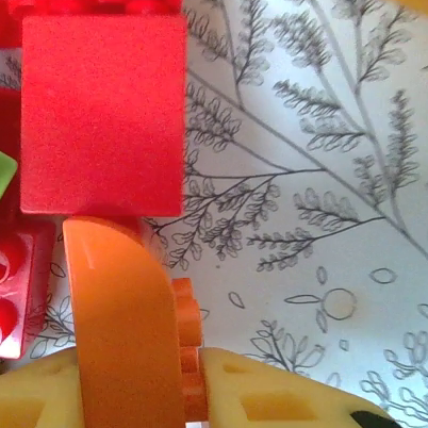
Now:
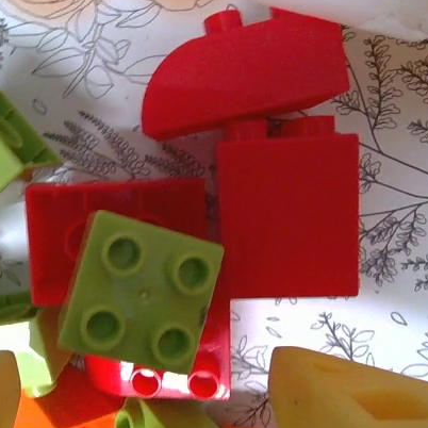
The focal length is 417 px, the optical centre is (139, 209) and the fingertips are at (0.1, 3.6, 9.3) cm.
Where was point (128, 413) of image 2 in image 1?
out of view
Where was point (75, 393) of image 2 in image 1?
out of view
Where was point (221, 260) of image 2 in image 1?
[13, 174]
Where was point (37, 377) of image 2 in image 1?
out of view
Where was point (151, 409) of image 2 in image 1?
out of view
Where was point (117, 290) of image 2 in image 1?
out of view
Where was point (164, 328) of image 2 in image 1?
out of view
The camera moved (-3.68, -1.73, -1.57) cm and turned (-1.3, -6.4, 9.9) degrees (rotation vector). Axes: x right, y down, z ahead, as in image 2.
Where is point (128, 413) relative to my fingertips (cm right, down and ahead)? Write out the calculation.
Match in image 1: out of view, so can't triangulate
Estimated depth ≈ 12.1 cm
Right of the camera = (x − centre x) × depth / focal length = (128 − 139) × 12.1 / 417 = -0.3 cm
Down from the camera = (y − centre y) × depth / focal length = (413 − 209) × 12.1 / 417 = 5.9 cm
From the fingertips = (right, down, depth) − fingertips = (-0.3, 5.9, 12.1) − (0.1, 3.6, 9.3) = (-0.4, 2.3, 2.8) cm
If I closed now, would that point be between the fingertips? no
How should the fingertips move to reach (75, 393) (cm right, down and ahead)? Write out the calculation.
Match in image 1: out of view, so can't triangulate
Estimated depth ≈ 13.1 cm
Right of the camera = (x − centre x) × depth / focal length = (75 − 139) × 13.1 / 417 = -2.0 cm
Down from the camera = (y − centre y) × depth / focal length = (393 − 209) × 13.1 / 417 = 5.8 cm
From the fingertips = (right, down, depth) − fingertips = (-2.0, 5.8, 13.1) − (0.1, 3.6, 9.3) = (-2.1, 2.2, 3.8) cm
If I closed now, would that point be between the fingertips? no
